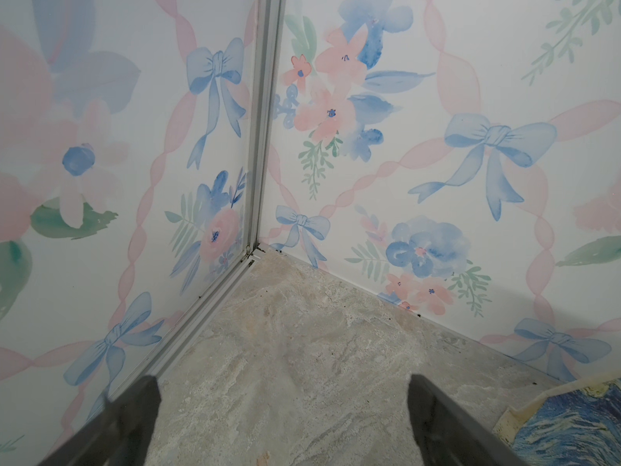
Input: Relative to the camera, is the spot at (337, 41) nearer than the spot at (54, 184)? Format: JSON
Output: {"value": false}
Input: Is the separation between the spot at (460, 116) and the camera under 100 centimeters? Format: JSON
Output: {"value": true}
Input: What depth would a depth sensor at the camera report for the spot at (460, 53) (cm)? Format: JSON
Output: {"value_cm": 41.5}
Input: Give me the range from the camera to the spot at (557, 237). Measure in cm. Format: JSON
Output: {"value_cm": 49.2}
